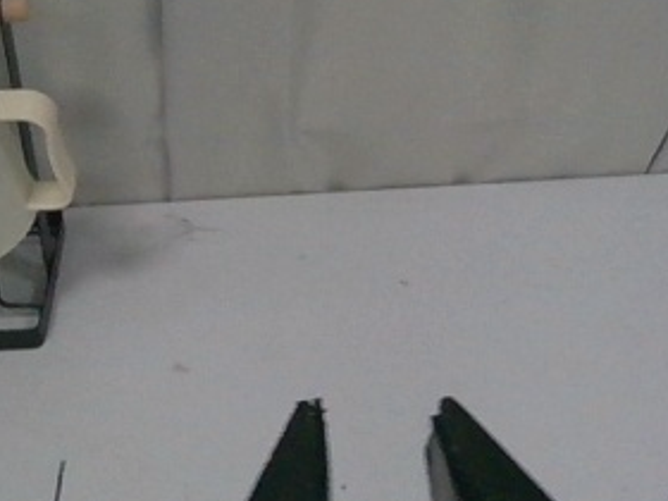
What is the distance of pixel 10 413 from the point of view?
18.77 inches

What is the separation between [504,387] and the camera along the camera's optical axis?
50.7 cm

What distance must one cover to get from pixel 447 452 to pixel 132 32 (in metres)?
0.507

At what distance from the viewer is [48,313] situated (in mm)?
535

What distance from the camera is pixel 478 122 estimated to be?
642 millimetres

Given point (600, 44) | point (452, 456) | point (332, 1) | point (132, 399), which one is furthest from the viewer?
point (600, 44)

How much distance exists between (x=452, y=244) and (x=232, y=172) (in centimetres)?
15.5

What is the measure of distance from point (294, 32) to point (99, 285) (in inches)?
7.66

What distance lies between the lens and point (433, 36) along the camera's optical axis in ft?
1.936

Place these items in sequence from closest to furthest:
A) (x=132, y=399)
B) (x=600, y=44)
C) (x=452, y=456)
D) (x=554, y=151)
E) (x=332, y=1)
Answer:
(x=452, y=456)
(x=132, y=399)
(x=332, y=1)
(x=600, y=44)
(x=554, y=151)

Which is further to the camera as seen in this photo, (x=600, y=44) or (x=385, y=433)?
(x=600, y=44)

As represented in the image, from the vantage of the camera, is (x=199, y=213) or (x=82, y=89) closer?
(x=82, y=89)

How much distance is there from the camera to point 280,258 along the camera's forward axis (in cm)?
60.2

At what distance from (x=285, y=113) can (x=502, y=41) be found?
0.144 meters

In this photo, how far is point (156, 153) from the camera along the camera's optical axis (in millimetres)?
624

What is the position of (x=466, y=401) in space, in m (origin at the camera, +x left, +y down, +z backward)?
(-0.067, 0.077, -0.497)

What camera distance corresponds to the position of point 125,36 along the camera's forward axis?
0.559 m

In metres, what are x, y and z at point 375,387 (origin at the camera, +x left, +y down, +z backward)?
(-0.021, 0.071, -0.503)

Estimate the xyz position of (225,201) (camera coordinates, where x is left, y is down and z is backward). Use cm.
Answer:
(7.7, -3.5, -66.2)

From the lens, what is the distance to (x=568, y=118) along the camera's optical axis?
25.47 inches

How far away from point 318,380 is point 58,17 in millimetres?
259

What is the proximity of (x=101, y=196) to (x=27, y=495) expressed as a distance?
260 millimetres

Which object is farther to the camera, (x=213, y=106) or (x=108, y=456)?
(x=213, y=106)
